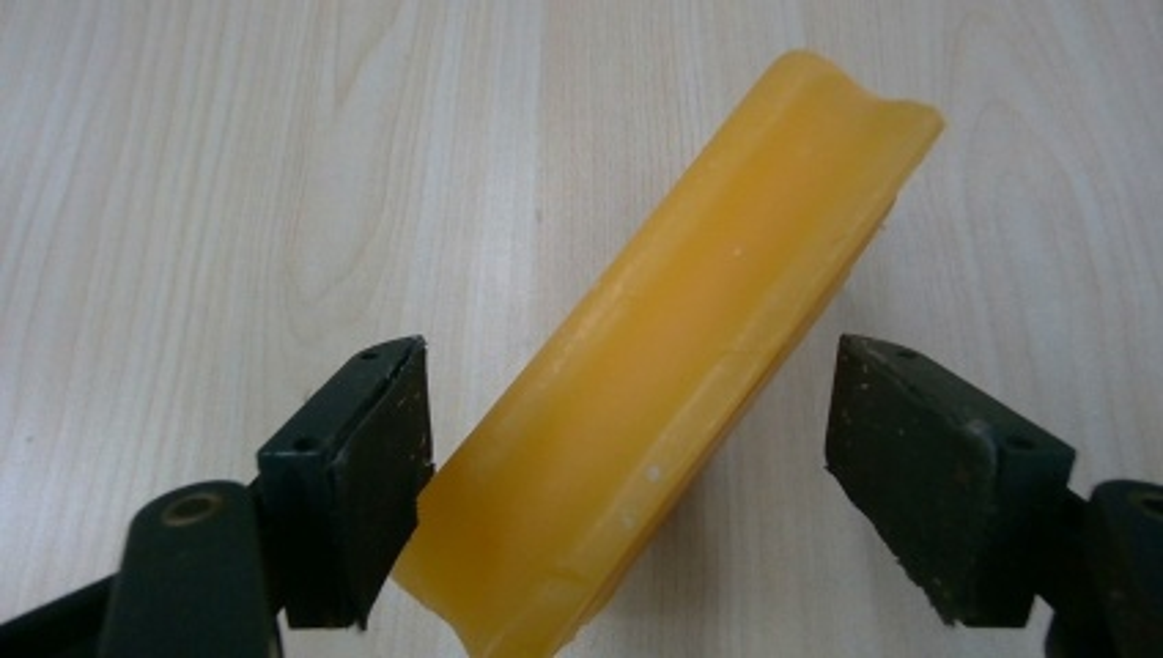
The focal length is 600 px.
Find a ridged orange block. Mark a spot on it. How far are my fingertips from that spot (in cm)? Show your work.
Where the fingertips would meet: pixel (632, 368), depth ≈ 11.4 cm
Ridged orange block: pixel (591, 508), depth ≈ 8.3 cm
Forward = object depth - fingertip depth = 8.3 - 11.4 = -3.1 cm
Right of the fingertips ≈ -0.8 cm
Down from the fingertips ≈ 1.8 cm
Straight-line distance = √(forward² + right² + down²) = √((-3.1)² + (-0.8)² + 1.8²) = 3.7 cm
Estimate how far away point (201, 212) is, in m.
0.198
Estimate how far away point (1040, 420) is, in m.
0.140
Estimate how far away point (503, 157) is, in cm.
18.6
